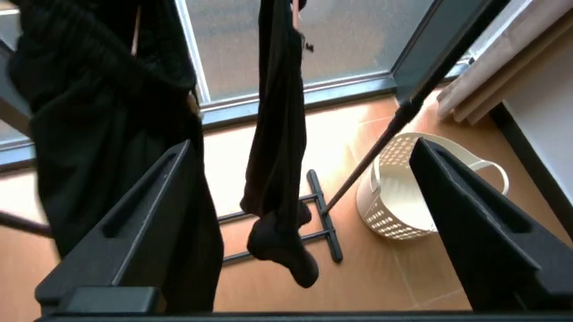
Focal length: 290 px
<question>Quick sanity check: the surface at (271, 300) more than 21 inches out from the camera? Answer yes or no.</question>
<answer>Yes</answer>
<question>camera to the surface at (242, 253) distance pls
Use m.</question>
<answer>Roughly 1.163 metres</answer>
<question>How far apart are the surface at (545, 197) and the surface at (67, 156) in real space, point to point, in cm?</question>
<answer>Roughly 181.3 centimetres</answer>
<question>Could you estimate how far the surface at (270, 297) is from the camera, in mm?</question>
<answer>Roughly 1109 millimetres</answer>
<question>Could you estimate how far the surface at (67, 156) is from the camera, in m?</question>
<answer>Roughly 0.174 metres</answer>
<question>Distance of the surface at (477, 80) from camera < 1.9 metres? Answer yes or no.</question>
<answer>Yes</answer>
